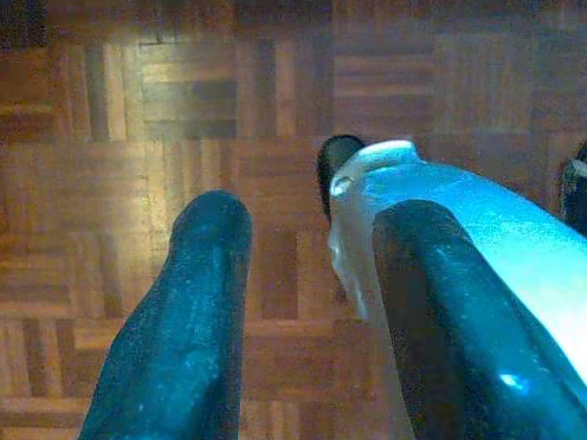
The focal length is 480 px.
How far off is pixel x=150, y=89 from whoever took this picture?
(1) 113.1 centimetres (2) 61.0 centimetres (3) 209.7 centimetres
2
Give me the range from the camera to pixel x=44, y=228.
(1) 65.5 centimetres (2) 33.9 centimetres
1
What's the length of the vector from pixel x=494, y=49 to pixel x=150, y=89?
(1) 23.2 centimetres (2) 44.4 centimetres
2
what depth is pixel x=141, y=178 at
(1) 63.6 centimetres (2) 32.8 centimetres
1
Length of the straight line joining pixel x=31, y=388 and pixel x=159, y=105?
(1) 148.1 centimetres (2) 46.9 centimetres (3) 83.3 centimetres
2
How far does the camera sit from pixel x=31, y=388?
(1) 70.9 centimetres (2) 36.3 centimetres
1
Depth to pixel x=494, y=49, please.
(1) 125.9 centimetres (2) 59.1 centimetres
2
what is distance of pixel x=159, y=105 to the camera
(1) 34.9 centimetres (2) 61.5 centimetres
2
